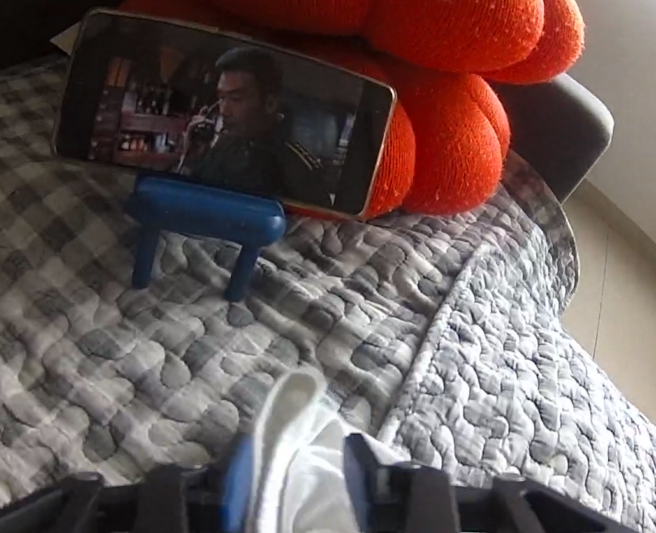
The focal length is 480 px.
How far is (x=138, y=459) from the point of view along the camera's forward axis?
6.92 inches

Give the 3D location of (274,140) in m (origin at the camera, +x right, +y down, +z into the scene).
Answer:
(-0.026, -0.063, 0.230)

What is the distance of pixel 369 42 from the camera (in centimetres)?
30.4

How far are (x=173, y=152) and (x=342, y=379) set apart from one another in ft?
0.461

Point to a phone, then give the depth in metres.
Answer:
[226, 120], 0.218 metres

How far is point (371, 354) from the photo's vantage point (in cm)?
24.8

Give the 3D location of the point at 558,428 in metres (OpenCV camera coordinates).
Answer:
(0.140, 0.092, 0.251)

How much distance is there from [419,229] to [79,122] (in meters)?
0.252

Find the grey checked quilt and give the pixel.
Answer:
(3,299)

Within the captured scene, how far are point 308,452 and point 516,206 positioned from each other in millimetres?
376

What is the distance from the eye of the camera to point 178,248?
25.8cm

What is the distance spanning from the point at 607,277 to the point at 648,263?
0.548 meters

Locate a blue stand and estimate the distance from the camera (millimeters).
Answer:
(207, 219), 215 millimeters

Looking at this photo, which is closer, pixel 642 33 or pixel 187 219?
pixel 187 219

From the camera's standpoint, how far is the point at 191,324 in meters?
0.235

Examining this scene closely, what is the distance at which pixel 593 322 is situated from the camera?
1.204 meters

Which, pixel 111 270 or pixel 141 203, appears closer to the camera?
pixel 141 203

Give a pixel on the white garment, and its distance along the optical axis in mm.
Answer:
(309, 496), 164 mm

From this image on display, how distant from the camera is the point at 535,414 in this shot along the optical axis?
0.253m

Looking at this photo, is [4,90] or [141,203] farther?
[4,90]

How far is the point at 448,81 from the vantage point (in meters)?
0.351
